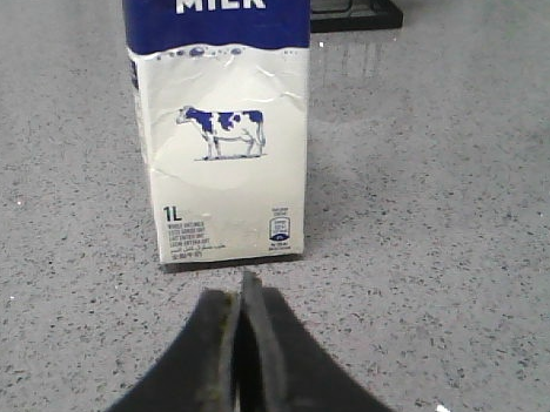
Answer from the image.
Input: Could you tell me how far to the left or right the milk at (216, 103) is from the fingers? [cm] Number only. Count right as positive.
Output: -0.7
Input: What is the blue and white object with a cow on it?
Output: It is a carton of milk.
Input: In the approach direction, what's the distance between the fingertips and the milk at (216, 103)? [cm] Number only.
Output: 15.1
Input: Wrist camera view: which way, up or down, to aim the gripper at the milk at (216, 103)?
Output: up
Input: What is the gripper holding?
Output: The gripper does not appear to be holding anything.
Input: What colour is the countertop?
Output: The countertop is speckled grey.
